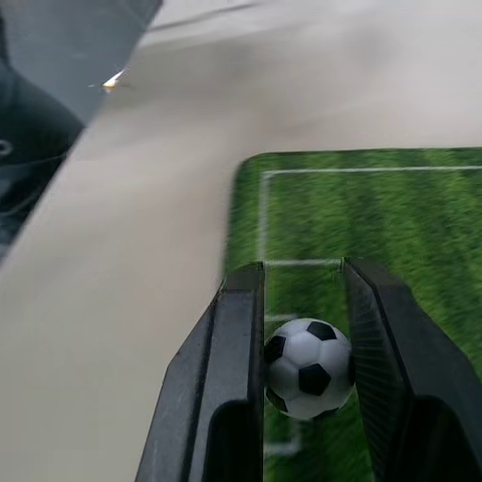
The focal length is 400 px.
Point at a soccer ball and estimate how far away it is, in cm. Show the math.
Pixel: (307, 351)
Edge pixels: (306, 318), (311, 417)
Size in the image = sqrt((311 - 306)^2 + (417 - 318)^2) = 99 px
Real size: about 2.1 cm
Distance from the camera = focal length * real size / size in the image = 400 * 2.1 / 99 = 8.5 cm
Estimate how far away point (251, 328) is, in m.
0.068
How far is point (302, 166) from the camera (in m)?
0.176
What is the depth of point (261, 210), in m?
0.161
